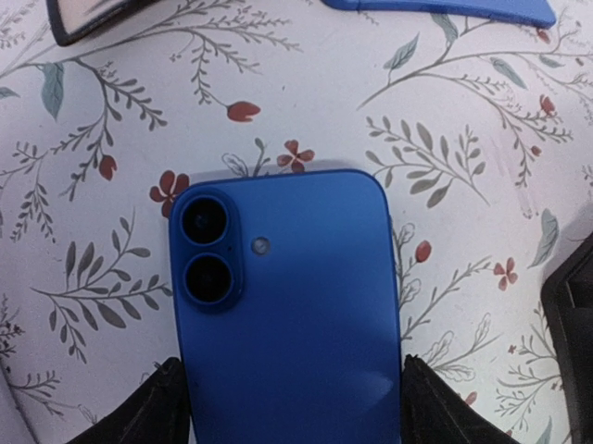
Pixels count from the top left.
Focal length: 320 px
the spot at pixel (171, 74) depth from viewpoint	11.3 cm
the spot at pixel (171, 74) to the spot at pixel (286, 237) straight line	8.1 cm
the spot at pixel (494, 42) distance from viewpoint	11.8 cm
